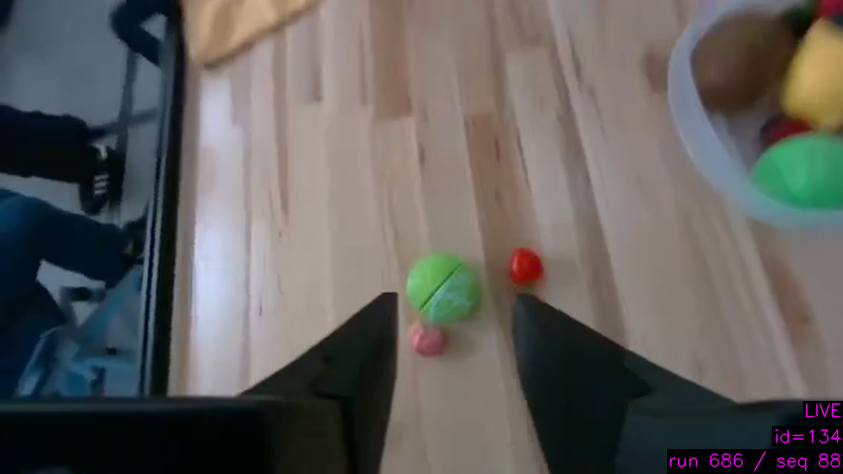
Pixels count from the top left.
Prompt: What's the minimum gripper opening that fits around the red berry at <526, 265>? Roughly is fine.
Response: The estimated width of the red berry at <526, 265> is 2 cm.

